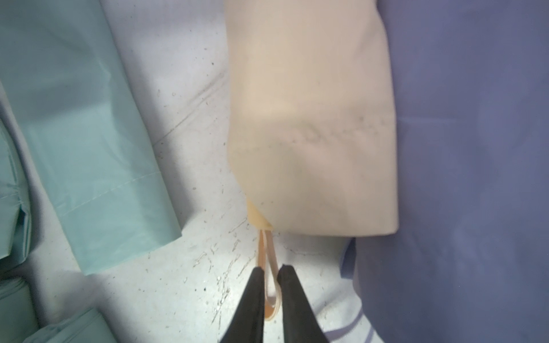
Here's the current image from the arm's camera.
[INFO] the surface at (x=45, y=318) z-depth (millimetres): 153
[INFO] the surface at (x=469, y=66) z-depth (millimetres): 60
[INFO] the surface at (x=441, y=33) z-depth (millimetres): 63
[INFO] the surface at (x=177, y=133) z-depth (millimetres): 128
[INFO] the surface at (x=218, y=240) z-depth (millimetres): 125
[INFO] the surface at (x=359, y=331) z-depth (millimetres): 108
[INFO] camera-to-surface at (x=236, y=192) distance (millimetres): 122
